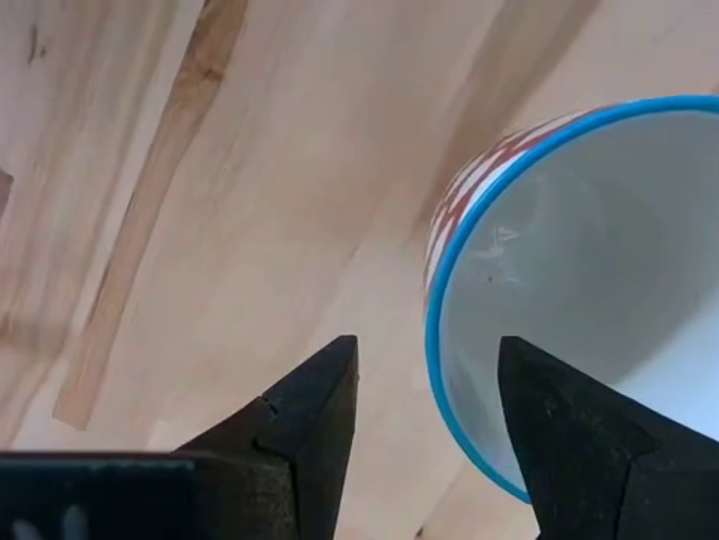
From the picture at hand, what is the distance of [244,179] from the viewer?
0.19 m

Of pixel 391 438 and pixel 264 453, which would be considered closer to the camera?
pixel 264 453

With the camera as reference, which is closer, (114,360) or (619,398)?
(619,398)

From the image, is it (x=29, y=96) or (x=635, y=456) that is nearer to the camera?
(x=635, y=456)

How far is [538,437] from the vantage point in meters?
0.08

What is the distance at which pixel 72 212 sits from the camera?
200 millimetres

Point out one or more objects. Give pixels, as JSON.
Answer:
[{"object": "red-and-white patterned mug", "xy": [628, 270]}]

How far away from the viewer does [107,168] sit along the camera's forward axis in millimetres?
194

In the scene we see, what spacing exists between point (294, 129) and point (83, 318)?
0.12 meters

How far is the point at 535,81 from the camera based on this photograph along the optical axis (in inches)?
6.79

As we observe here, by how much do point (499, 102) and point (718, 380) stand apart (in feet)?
0.38

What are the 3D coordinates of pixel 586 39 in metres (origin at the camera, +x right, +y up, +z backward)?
(0.081, 0.082, -0.167)

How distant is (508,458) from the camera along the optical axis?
9.9 centimetres

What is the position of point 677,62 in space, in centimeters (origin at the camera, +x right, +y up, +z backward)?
(11.4, 7.5, -16.6)

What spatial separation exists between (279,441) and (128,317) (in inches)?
6.81

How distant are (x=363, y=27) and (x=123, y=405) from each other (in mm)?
188

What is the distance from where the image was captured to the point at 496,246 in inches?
6.79

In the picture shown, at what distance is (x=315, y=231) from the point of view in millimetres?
194
